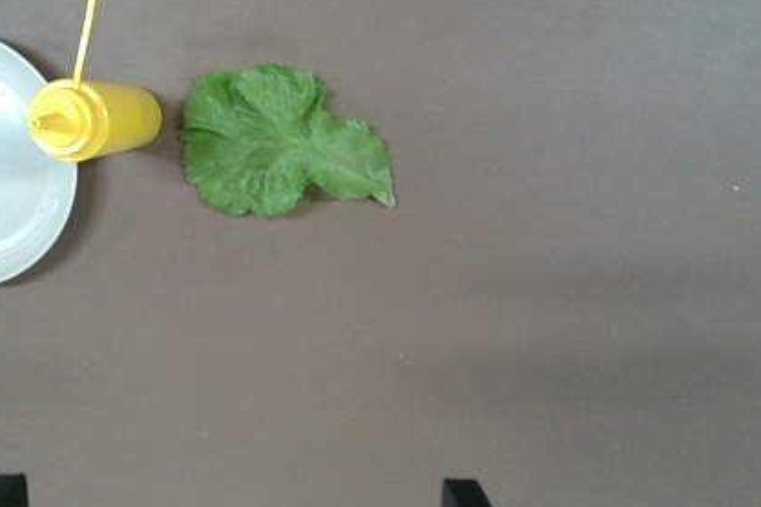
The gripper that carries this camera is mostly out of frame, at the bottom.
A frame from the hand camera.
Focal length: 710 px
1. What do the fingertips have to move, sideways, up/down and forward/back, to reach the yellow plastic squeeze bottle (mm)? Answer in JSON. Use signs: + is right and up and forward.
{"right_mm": -99, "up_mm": 97, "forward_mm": 238}
